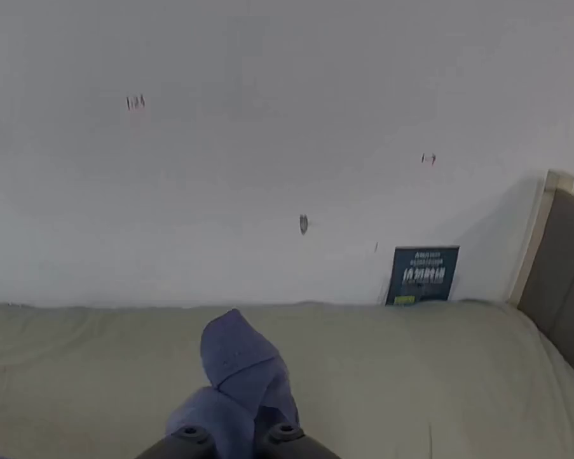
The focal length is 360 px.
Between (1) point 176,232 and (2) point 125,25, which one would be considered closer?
(2) point 125,25

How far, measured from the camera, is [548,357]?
23.60 inches

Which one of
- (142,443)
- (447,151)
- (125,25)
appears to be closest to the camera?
(142,443)

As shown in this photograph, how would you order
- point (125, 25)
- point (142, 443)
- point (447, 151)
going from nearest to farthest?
point (142, 443) → point (125, 25) → point (447, 151)

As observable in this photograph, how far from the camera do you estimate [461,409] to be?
52.2 cm

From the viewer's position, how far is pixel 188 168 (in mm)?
726

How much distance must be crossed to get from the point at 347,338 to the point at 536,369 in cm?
40.6

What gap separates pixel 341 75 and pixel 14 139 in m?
0.730

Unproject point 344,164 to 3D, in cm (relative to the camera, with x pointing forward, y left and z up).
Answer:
(75.0, -12.3, 13.8)

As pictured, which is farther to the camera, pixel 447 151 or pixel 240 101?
pixel 447 151

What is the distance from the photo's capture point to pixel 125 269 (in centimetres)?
80.2

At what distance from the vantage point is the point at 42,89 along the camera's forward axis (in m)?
0.622

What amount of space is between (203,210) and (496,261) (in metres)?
0.756

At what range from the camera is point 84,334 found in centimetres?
67.8

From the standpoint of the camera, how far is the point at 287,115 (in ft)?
2.294

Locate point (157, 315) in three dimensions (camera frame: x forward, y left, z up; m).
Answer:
(0.769, 0.293, -0.195)

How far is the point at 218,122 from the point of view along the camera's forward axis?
0.694m

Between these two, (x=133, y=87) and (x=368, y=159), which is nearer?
(x=133, y=87)

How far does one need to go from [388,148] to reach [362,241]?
218 millimetres

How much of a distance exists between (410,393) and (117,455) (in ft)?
1.625

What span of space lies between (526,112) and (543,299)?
43.0cm

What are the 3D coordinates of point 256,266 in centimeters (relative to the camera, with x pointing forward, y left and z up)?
(82.8, 7.0, -8.6)

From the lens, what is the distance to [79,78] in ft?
2.050
